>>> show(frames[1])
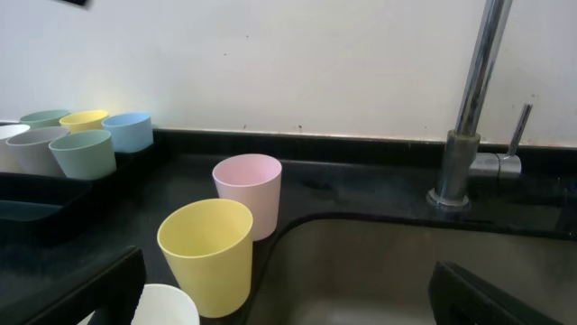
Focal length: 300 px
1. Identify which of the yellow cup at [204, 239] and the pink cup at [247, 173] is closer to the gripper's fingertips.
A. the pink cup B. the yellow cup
B.
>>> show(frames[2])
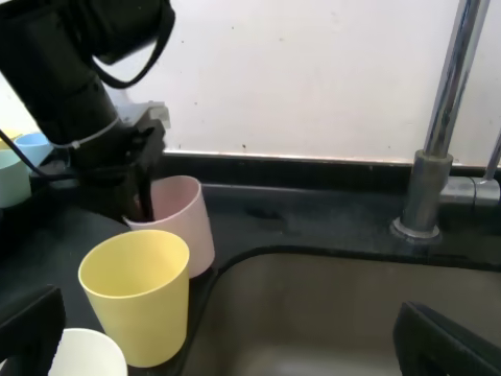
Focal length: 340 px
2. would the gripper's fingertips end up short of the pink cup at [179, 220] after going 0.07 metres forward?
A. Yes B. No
A.
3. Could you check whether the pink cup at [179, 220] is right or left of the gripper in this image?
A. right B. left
B.
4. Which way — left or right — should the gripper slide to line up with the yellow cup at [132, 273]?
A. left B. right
A.
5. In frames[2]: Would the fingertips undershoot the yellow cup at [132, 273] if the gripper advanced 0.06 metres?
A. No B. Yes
B.
